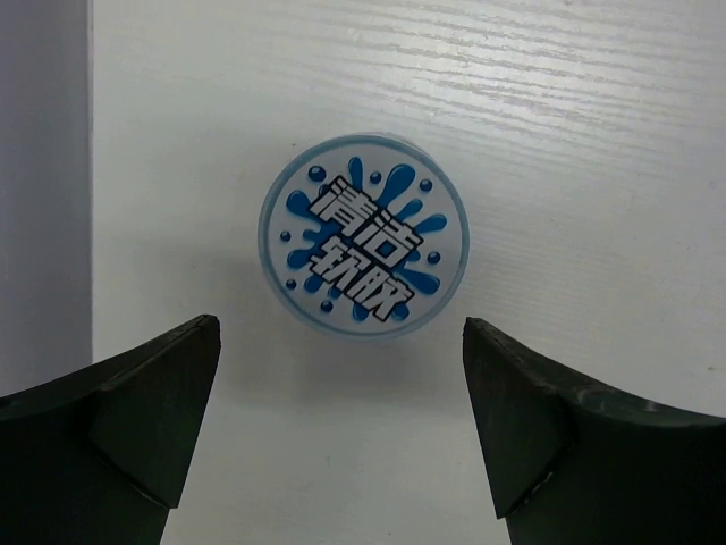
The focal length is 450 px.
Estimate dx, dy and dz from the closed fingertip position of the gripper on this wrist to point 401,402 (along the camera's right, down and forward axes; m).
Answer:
(0.029, 0.048, 0.079)

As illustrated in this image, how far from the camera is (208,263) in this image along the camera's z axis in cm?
21.5

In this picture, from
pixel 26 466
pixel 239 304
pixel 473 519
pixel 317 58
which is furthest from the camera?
pixel 473 519

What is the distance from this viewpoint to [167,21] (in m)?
0.18

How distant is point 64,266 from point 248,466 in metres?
0.14

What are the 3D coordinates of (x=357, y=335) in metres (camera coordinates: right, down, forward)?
(0.001, 0.019, 0.143)

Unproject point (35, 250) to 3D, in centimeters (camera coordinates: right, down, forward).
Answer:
(-15.8, -1.3, 21.9)

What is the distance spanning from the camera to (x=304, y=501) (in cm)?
25.5

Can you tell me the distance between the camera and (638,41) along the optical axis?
169 millimetres

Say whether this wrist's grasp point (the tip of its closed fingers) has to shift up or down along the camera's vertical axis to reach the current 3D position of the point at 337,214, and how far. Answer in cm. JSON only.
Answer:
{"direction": "up", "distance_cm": 3.5}

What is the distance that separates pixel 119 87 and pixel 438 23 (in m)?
0.14

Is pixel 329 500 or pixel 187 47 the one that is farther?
pixel 329 500

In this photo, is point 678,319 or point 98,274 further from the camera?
point 98,274

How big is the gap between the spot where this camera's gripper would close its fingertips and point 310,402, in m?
0.10

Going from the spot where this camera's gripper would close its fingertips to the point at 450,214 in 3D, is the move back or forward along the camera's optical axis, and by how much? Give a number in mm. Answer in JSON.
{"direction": "back", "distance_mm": 21}

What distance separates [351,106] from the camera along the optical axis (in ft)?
0.61

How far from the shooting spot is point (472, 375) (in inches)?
5.30

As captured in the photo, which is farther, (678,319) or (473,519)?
(473,519)

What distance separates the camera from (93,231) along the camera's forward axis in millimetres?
216

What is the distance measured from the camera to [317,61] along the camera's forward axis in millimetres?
182

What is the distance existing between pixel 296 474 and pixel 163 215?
0.513ft

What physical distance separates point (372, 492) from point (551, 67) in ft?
0.74

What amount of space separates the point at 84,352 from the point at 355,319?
7.05 inches

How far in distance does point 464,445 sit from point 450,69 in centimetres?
18.1

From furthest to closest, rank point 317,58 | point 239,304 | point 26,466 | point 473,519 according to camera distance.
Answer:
point 473,519
point 239,304
point 317,58
point 26,466

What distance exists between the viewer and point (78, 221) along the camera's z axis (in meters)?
0.22

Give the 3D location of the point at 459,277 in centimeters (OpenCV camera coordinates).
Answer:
(3.2, 0.0, 13.5)
